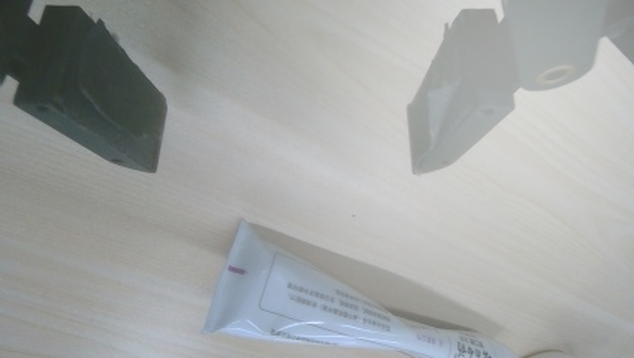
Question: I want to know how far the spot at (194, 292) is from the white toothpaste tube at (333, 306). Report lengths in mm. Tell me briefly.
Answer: approx 72 mm

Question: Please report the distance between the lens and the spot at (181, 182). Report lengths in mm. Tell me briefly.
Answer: That's 137 mm.

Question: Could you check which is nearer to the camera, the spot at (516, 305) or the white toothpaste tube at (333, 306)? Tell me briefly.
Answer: That would be the white toothpaste tube at (333, 306).

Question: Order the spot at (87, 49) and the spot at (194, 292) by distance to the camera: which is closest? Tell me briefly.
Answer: The spot at (87, 49), I think.

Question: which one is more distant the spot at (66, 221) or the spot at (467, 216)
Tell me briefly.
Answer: It would be the spot at (467, 216).

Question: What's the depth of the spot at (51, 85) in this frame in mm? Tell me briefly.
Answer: I'd estimate 61 mm.

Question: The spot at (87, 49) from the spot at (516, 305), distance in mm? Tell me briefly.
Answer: They're about 254 mm apart.

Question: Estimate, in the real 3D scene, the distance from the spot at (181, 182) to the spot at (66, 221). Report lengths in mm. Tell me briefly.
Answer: Around 51 mm.

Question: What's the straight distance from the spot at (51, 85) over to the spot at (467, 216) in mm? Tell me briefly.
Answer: 174 mm or so.

